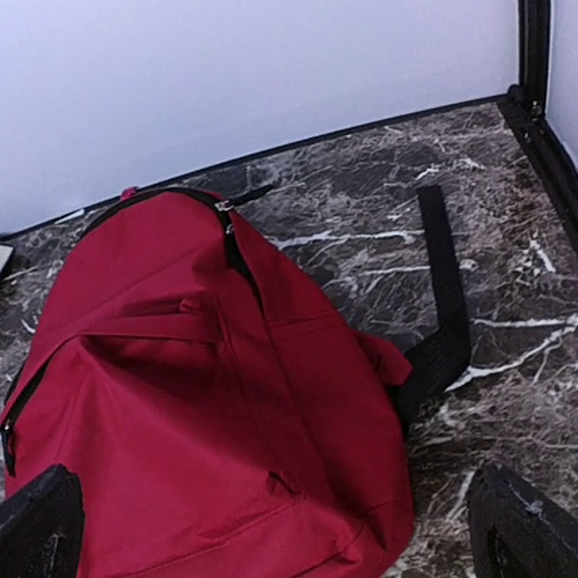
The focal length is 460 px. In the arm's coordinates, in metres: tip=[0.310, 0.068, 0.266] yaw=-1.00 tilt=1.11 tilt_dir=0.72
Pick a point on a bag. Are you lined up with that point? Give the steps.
Bag: pixel (220, 411)
Where the gripper would land, going straight down: (368, 532)
Error right in the picture ≈ -0.078 m
Error up in the picture ≈ 0.074 m
Picture right, in the arm's axes = (cos(yaw), sin(yaw)) = (cos(-1.00), sin(-1.00)) = (0.540, -0.841)
Picture up, in the arm's axes = (-sin(yaw), cos(yaw)) = (0.841, 0.540)
Move = error right × picture right + error up × picture up = -0.078 × (0.540, -0.841) + 0.074 × (0.841, 0.540) = (0.020, 0.106) m
Target = tip + move = (0.310, 0.068) + (0.020, 0.106) = (0.330, 0.174) m
Distance to move = √(0.020² + 0.106²) = 0.108 m
Lined up (within 0.02 m)? 0.108 ≥ 0.02, so no
